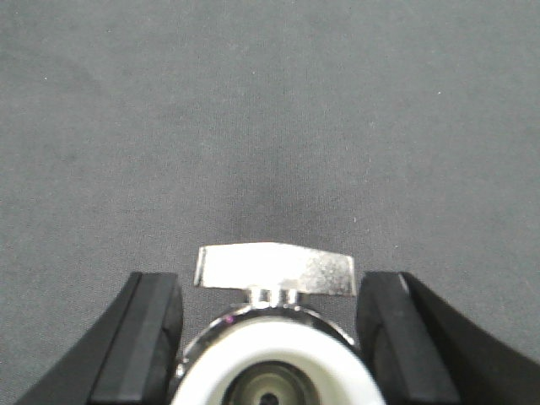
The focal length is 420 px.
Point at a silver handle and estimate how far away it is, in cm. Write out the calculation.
Location: (275, 270)
Edges: (274, 242), (274, 303)
Span in the image = 303 − 242 = 61 px
Physical span ≈ 1.7 cm
Distance from the camera = focal length × physical span / span in the image = 420 × 1.7 / 61 = 11.7 cm
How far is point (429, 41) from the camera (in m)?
0.540
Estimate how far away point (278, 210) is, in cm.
41.7
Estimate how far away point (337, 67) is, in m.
0.519
